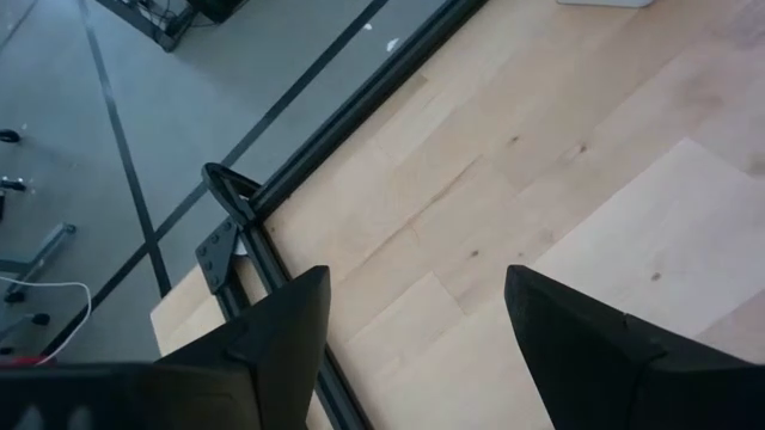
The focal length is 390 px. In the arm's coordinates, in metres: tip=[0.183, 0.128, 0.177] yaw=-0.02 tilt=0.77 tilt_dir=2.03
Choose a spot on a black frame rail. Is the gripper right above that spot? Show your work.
Black frame rail: pixel (248, 198)
Where the gripper would land: (510, 320)
Gap right in the image ≈ -0.262 m
Gap up in the image ≈ 0.136 m
Image right, in the arm's axes = (cos(yaw), sin(yaw)) = (cos(-0.02), sin(-0.02)) = (1.000, -0.020)
Image up, in the arm's axes = (-sin(yaw), cos(yaw)) = (0.020, 1.000)
Move = gap right × image right + gap up × image up = -0.262 × (1.000, -0.020) + 0.136 × (0.020, 1.000) = (-0.259, 0.141) m
Goal = tip + move = (0.183, 0.128) + (-0.259, 0.141) = (-0.076, 0.269) m
Distance to move = √((-0.259)² + 0.141²) = 0.295 m
Lined up (within 0.02 m)? 0.295 ≥ 0.02, so no
